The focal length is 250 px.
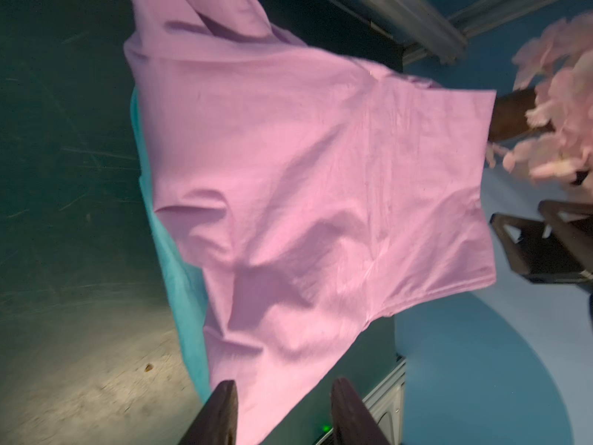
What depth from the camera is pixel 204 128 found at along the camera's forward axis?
0.442 feet

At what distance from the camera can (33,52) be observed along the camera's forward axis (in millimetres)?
189

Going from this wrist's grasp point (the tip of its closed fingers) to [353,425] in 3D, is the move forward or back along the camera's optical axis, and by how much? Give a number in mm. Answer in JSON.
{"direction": "back", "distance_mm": 28}

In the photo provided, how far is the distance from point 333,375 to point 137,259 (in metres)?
0.418

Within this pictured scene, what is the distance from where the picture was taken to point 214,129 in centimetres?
13.8

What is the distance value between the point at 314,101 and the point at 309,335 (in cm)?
15.3

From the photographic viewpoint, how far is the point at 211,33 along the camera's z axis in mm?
127

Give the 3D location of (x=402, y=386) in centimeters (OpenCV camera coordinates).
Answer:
(29.1, 42.2, 68.7)

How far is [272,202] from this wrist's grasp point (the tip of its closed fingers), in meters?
0.101

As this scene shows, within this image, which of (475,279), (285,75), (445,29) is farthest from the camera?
(445,29)

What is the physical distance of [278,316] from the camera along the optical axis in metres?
0.158

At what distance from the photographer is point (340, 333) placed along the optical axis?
0.663ft

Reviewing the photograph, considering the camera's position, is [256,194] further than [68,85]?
No

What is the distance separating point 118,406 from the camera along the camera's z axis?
0.245m

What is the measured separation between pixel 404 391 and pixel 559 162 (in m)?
0.655

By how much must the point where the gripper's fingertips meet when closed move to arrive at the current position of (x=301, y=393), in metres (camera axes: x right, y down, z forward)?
(0.007, 0.063, 0.084)

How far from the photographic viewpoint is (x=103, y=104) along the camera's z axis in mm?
220

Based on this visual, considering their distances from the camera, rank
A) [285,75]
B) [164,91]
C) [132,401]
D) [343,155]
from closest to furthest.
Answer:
[164,91] < [285,75] < [343,155] < [132,401]

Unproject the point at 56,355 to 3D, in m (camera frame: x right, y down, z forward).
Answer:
(-0.214, 0.110, 0.210)

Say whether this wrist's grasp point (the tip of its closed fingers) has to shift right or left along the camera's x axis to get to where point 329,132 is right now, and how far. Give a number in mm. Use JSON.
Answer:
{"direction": "right", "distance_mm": 27}

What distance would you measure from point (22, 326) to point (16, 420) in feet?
0.252

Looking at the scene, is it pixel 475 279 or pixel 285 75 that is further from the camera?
pixel 475 279

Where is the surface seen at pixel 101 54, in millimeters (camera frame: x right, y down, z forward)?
(-172, -138, 215)

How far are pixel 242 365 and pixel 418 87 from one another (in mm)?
265

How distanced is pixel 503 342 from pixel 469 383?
131mm

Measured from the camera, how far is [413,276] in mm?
297

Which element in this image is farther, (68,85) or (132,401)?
(132,401)
